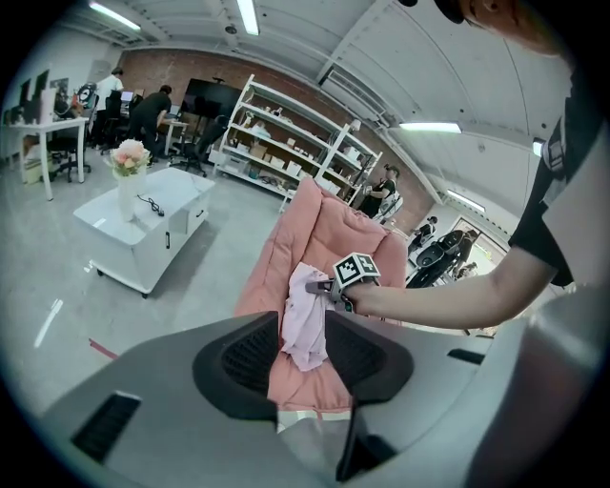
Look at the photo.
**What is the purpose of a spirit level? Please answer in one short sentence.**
A spirit level is used to check whether a surface is horizontal or vertical.

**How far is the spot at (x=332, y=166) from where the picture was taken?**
Approximately 3.34 m

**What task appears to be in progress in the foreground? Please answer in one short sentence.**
A person appears to be handling a light-coloured cloth on a pink padded chair with a hand-held gripper.

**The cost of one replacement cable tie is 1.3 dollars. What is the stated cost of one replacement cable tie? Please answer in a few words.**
1.3 dollars

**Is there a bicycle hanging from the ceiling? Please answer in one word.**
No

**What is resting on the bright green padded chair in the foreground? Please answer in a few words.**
The chair is pink; a pale cloth rests on it.

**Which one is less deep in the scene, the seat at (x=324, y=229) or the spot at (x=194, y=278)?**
The seat at (x=324, y=229)

